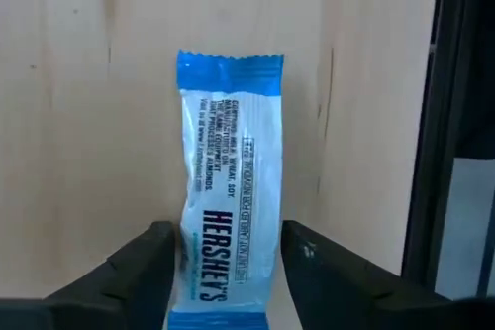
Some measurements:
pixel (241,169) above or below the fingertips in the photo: above
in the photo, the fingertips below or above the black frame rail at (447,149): below
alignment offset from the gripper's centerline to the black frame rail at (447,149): 88 mm right, 24 mm up
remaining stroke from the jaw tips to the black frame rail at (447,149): 27 mm
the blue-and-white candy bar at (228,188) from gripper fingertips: 24 mm
